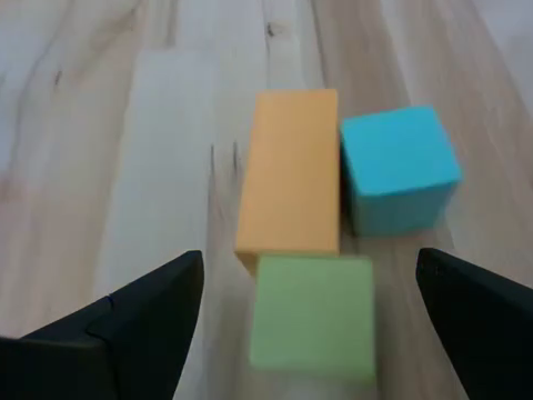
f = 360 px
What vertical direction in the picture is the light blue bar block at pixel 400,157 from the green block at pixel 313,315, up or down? up
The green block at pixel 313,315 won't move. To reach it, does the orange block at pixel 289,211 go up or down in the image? down
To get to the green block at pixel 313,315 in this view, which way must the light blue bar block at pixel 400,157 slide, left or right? left
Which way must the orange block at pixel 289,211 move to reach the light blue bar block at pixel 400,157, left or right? right
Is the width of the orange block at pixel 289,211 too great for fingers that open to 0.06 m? no
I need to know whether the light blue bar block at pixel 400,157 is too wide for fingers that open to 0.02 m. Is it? yes
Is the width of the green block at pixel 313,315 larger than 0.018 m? yes
